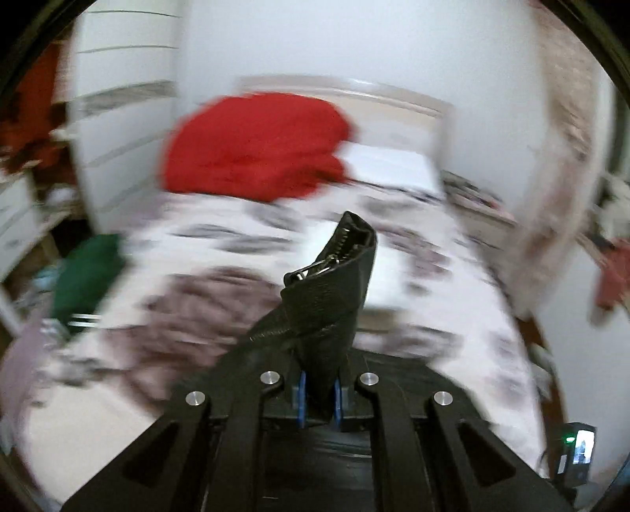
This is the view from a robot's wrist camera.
Input: Does the camera see the spot at (386, 142) from a shorter distance than the spot at (144, 305)?
Output: No.
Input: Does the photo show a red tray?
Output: No.
Input: More than 2 m between the camera and the red blanket?
Output: No.
Input: Between the spot at (130, 276) and the spot at (157, 407), which is nearer the lens?
Output: Of the spot at (157, 407) and the spot at (130, 276), the one in front from the camera's view is the spot at (157, 407).
